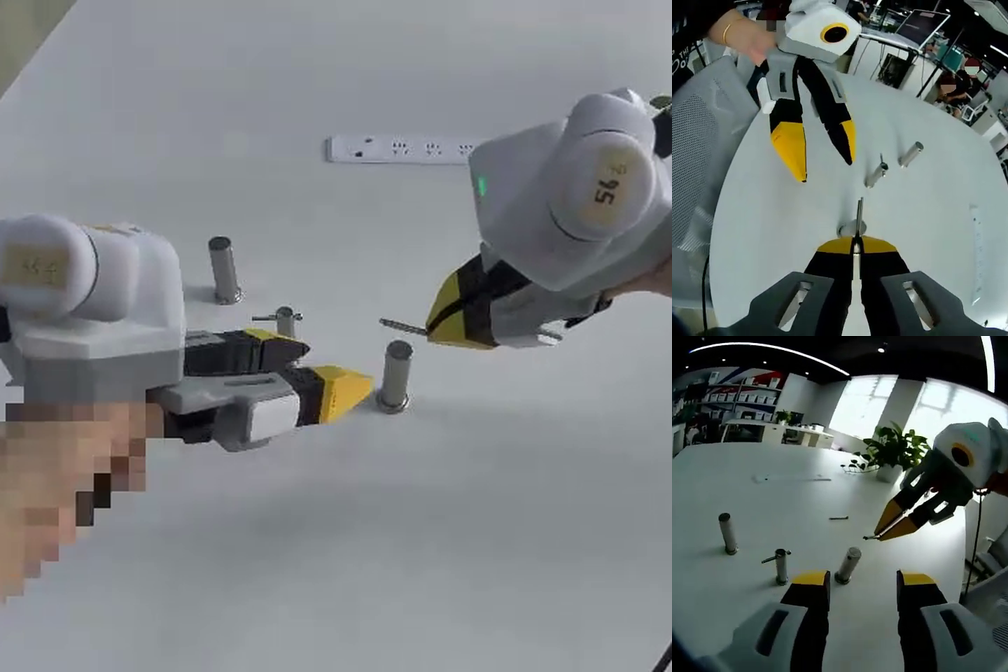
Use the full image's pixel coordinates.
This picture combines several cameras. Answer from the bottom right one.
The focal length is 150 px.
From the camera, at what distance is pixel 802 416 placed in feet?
10.99

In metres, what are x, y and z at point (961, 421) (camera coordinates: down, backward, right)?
(-1.332, -1.446, 1.846)

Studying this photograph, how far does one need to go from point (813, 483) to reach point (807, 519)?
213 mm

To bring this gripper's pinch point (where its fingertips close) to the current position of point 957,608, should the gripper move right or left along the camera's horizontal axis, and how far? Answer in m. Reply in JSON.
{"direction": "right", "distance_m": 0.037}

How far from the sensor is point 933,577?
0.844ft

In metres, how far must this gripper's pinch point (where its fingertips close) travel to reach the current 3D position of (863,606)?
0.11

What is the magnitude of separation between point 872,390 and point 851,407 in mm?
784

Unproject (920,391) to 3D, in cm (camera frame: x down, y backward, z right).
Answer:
(-214.0, -186.0, 141.1)

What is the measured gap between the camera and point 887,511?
16.9 centimetres

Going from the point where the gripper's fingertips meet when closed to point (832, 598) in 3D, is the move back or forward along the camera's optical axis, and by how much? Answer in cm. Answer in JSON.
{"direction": "forward", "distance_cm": 6.7}

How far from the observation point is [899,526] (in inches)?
6.28

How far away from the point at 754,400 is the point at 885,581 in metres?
5.58

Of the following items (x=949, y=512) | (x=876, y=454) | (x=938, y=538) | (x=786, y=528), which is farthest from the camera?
(x=876, y=454)

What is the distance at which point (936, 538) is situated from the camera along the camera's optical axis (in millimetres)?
426

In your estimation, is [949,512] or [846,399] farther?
[846,399]

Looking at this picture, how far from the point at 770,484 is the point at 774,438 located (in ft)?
8.59

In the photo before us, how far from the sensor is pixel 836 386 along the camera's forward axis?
3758 millimetres

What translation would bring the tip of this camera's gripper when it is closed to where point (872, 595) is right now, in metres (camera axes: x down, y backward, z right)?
(0.084, -0.085, 0.027)

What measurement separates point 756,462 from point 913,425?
2619 mm

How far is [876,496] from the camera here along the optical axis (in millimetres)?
585

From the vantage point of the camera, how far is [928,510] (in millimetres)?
148

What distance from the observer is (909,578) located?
0.270ft

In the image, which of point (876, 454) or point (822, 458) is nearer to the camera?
point (876, 454)

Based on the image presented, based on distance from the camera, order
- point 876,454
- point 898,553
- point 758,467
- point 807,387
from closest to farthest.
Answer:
1. point 898,553
2. point 758,467
3. point 876,454
4. point 807,387

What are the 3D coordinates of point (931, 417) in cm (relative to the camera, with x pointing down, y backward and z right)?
(-150.8, -185.2, 149.6)

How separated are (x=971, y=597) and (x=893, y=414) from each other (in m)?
3.07
